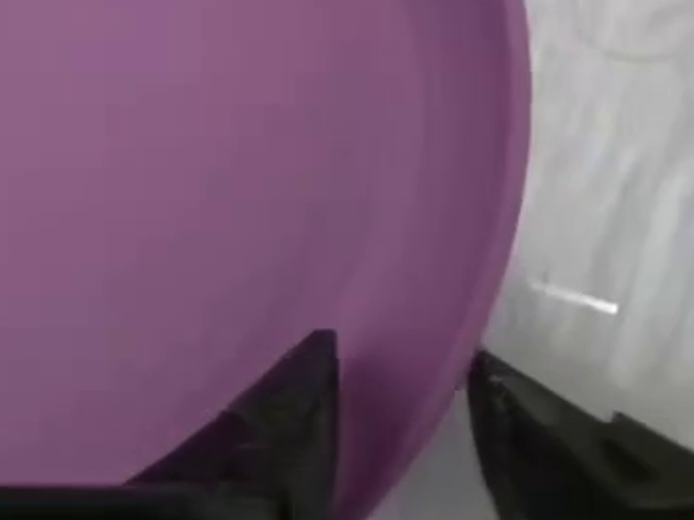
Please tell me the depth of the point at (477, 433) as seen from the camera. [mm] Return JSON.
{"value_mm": 99}
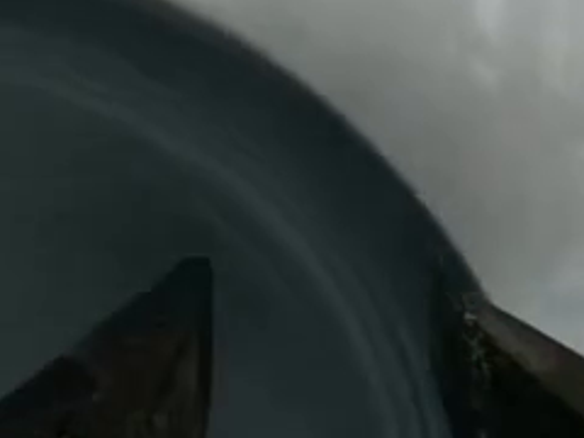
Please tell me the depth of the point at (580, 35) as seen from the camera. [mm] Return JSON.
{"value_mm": 129}
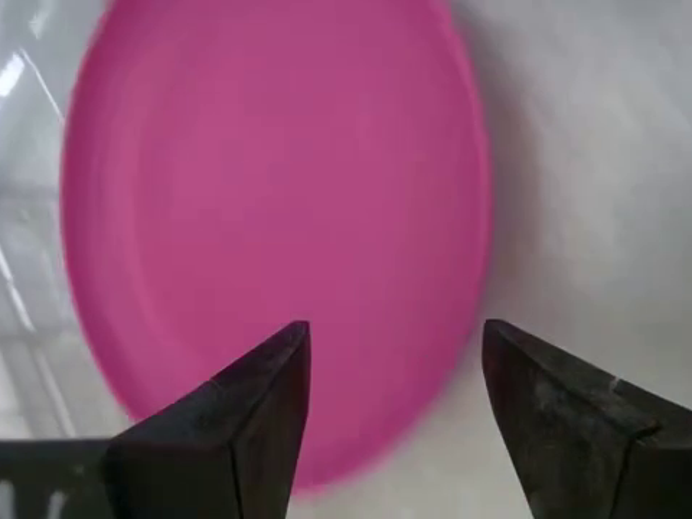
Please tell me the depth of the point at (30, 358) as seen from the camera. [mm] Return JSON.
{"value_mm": 316}
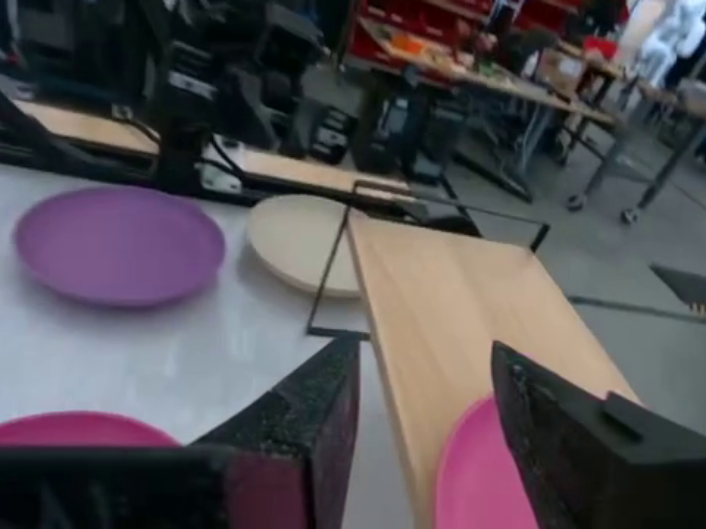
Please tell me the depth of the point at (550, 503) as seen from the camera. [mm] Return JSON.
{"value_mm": 74}
